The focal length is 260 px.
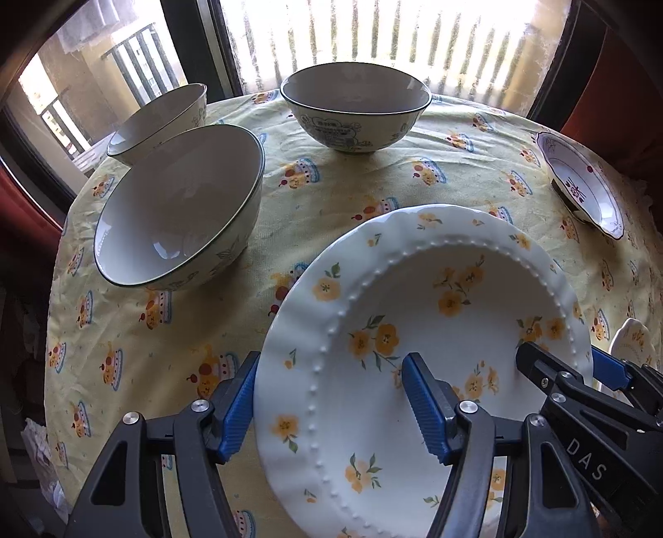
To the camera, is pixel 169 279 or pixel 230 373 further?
pixel 230 373

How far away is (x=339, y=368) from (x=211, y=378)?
0.313 ft

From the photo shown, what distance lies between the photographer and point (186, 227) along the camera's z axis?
16.3 centimetres

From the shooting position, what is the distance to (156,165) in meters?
0.14

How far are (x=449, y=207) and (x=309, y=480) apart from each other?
0.481 feet

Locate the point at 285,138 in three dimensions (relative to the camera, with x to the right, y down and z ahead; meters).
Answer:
(-0.050, -0.155, 0.227)

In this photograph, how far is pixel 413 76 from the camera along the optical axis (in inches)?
6.60

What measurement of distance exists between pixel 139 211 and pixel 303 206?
0.13 meters

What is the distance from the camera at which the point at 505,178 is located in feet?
0.69

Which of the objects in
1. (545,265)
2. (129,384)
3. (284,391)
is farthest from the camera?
(129,384)

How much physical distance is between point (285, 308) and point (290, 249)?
3.32 inches

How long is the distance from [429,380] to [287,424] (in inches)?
2.31

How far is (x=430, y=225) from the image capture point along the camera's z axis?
0.389ft

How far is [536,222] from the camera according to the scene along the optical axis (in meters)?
0.19

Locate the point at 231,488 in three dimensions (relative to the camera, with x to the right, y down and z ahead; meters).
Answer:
(-0.068, 0.134, 0.122)

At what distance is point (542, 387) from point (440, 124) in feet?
0.95

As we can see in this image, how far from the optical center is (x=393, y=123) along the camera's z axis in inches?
5.90

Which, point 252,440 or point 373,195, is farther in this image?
point 373,195

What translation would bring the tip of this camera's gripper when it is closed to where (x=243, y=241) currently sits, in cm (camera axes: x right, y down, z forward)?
(-5.1, -6.2, 0.7)

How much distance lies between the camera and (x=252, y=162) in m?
0.13

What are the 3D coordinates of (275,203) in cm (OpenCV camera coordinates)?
(-4.7, -7.0, 19.6)

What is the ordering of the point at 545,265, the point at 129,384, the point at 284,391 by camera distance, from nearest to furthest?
the point at 284,391, the point at 545,265, the point at 129,384

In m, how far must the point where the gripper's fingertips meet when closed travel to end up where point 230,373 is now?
0.07

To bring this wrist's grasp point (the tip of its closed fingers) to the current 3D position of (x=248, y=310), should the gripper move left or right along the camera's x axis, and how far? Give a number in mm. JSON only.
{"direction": "left", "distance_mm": 56}

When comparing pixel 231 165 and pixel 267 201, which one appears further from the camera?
pixel 267 201

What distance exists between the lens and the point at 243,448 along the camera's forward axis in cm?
13.3

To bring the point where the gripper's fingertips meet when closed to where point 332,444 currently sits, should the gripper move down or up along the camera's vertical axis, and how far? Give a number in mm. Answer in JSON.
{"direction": "down", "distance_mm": 31}
